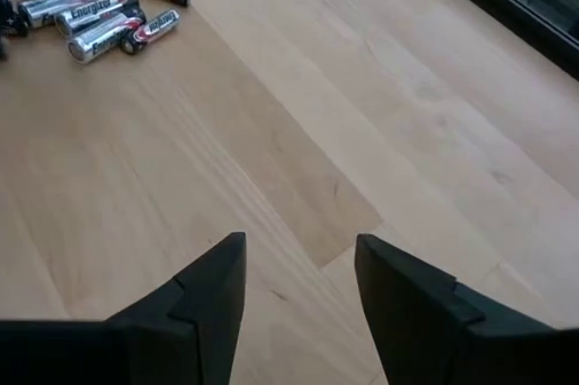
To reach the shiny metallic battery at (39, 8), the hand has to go left.
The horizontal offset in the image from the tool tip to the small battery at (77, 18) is 11.7 cm to the left.
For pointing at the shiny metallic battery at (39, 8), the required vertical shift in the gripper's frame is up.
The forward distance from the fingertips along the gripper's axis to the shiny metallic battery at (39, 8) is 12.4 cm.
